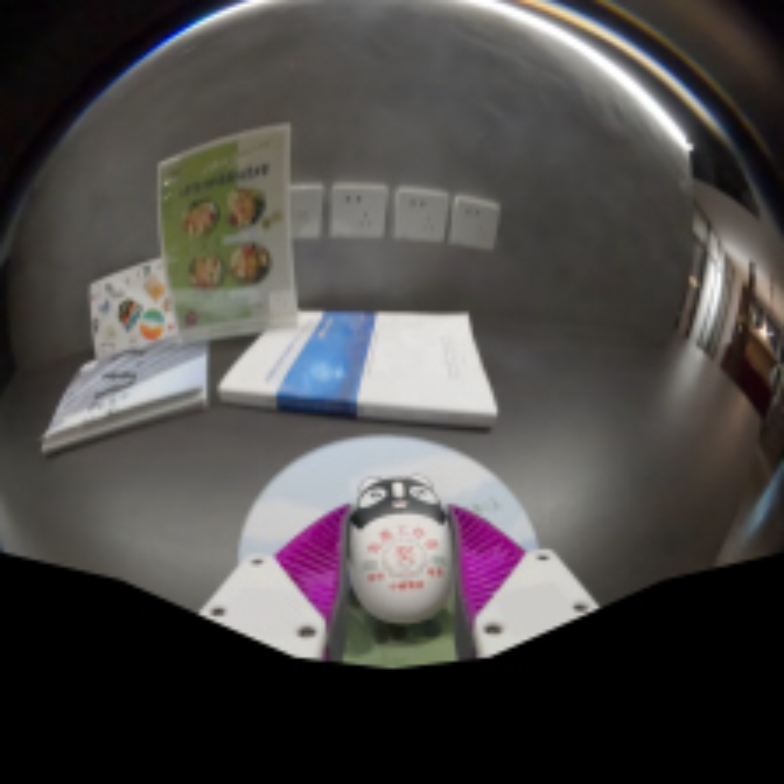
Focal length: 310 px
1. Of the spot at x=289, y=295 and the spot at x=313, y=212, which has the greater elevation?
The spot at x=313, y=212
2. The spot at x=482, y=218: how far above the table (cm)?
20.0 cm
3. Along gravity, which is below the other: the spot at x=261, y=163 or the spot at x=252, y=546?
The spot at x=252, y=546
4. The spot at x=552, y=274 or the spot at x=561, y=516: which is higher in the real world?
The spot at x=552, y=274
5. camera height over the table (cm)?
19.9 cm
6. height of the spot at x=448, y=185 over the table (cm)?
25.3 cm
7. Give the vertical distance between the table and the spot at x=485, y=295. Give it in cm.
5.1 cm
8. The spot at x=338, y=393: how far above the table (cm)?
2.1 cm
